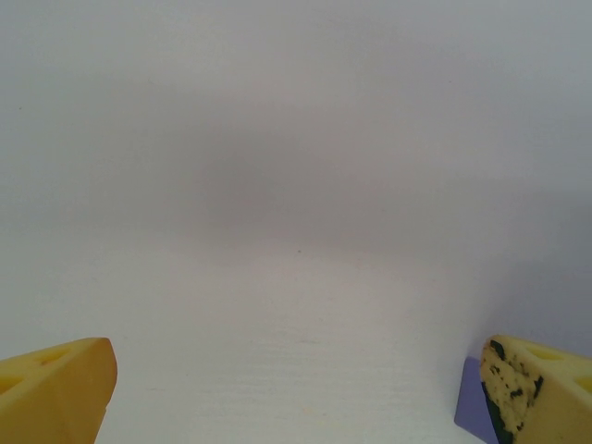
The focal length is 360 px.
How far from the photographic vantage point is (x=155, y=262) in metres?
0.211

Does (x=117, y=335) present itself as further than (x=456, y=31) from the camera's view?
No

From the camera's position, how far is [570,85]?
0.918ft

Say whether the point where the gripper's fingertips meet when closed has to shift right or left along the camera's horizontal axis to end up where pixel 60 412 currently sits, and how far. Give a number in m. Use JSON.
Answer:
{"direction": "left", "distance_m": 0.051}

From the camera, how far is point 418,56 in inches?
10.45

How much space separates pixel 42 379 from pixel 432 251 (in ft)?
0.714

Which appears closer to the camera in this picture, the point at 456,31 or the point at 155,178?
the point at 155,178

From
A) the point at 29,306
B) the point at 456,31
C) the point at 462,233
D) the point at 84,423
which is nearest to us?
the point at 84,423

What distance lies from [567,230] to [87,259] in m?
0.316

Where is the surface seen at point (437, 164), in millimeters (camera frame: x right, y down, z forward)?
(100, -40, 250)

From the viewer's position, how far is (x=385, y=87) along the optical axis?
25.6cm

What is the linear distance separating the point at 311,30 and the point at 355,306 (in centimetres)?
19.3

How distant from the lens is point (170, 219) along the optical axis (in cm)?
21.7

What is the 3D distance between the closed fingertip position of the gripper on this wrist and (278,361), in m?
0.126

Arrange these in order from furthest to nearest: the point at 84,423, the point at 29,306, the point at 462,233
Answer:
the point at 462,233 > the point at 29,306 > the point at 84,423

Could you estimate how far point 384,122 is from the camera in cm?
25.0

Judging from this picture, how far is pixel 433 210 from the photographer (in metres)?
0.242

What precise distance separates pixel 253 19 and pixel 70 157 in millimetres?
152

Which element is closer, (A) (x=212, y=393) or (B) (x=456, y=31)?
(A) (x=212, y=393)

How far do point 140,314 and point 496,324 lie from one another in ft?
0.723

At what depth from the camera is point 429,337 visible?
0.225 metres

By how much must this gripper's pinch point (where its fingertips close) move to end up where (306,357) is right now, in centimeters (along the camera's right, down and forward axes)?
(0.6, 4.5, 12.0)

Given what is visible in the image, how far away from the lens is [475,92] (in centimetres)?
26.6

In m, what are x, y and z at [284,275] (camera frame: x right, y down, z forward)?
(-0.005, 0.032, 0.220)

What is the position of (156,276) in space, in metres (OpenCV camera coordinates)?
(-0.079, 0.031, 0.210)

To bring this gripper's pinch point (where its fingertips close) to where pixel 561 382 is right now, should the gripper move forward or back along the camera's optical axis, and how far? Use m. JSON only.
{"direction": "back", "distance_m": 0.026}

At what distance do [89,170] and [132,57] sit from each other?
8.0 cm
